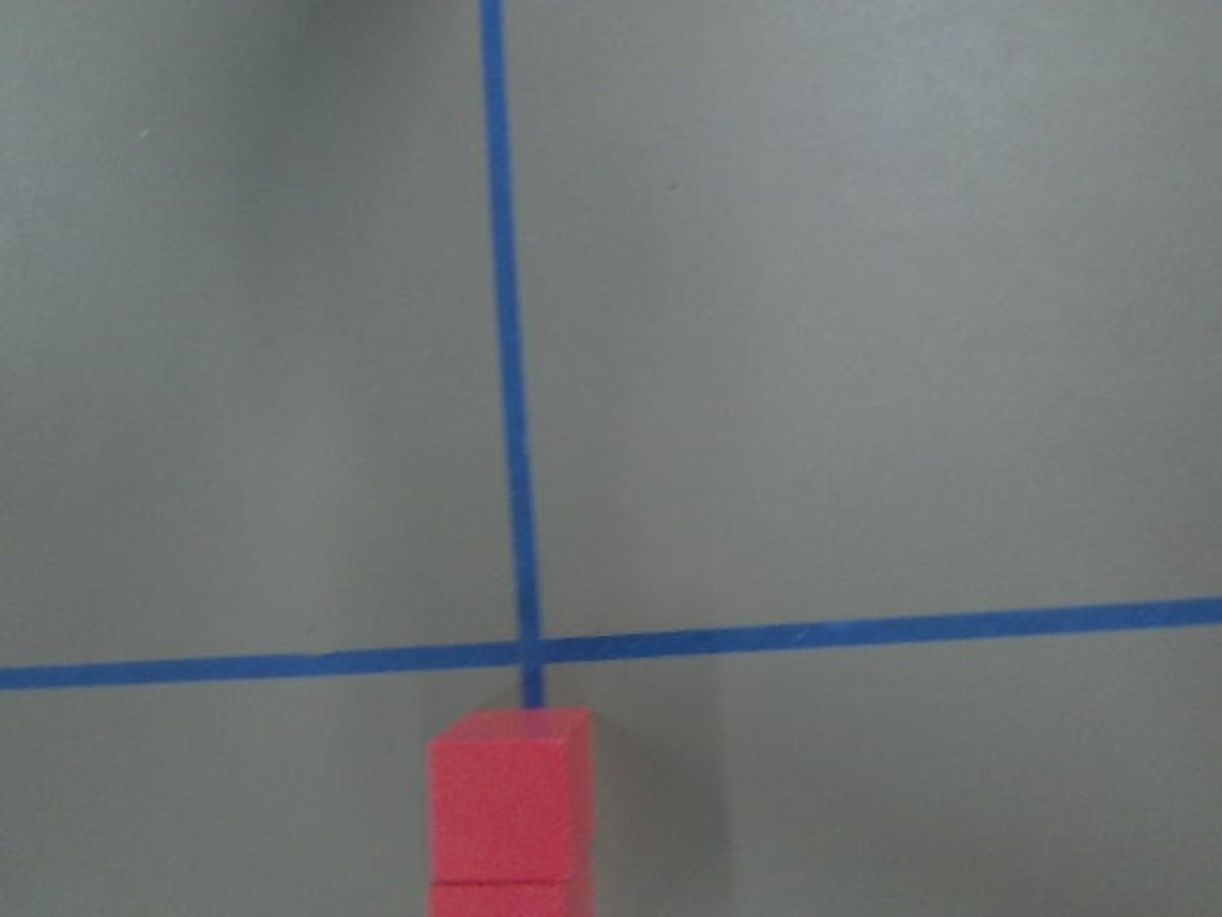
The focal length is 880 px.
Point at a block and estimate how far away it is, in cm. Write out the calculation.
Location: (510, 774)
Endpoints: (430, 795), (592, 795)
Size in the image = 592 - 430 = 162 px
Physical size ≈ 6.3 cm
Distance from the camera = focal length * physical size / size in the image = 880 * 6.3 / 162 = 34.2 cm
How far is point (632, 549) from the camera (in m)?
0.363
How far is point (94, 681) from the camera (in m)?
0.396
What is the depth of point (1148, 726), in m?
0.328
